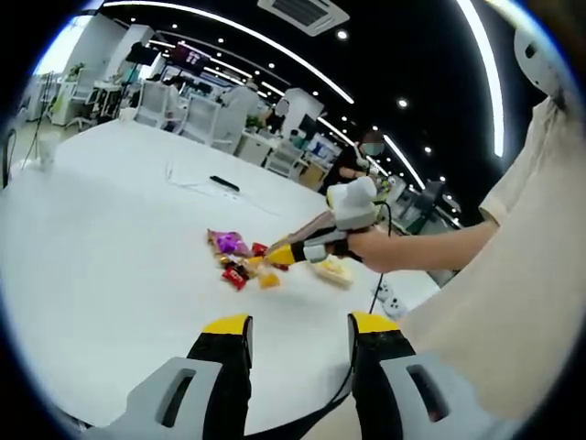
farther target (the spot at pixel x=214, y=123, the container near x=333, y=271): The spot at pixel x=214, y=123
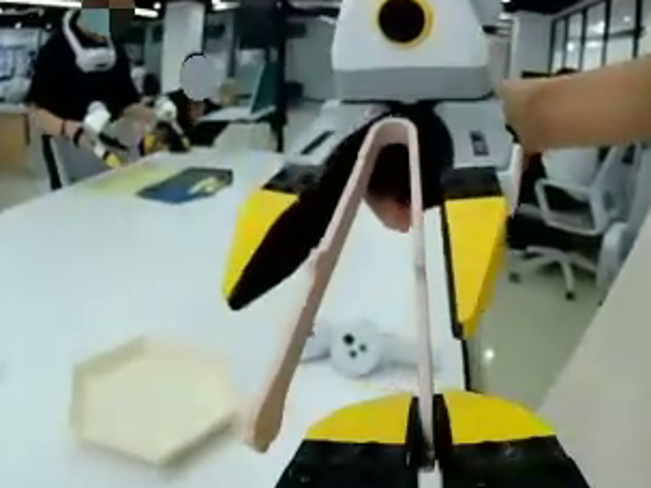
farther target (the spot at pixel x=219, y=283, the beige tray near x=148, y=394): The spot at pixel x=219, y=283
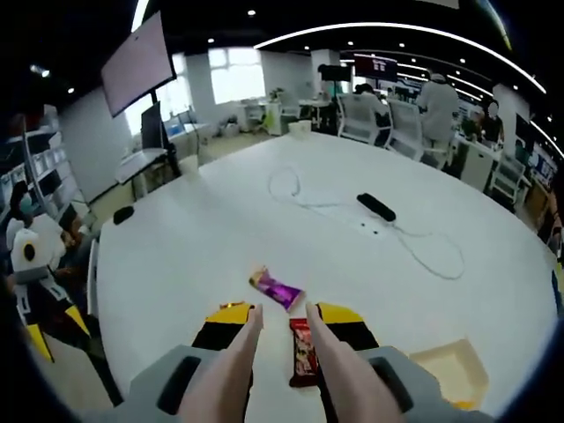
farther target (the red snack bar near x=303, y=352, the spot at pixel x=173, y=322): The spot at pixel x=173, y=322
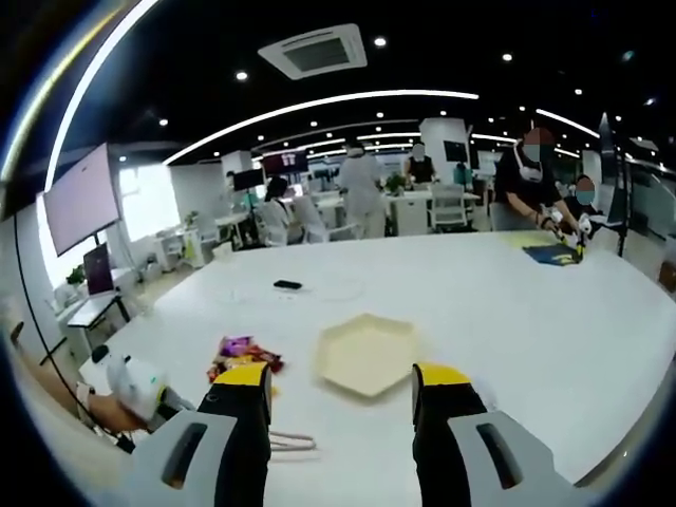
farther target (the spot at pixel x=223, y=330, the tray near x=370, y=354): The spot at pixel x=223, y=330
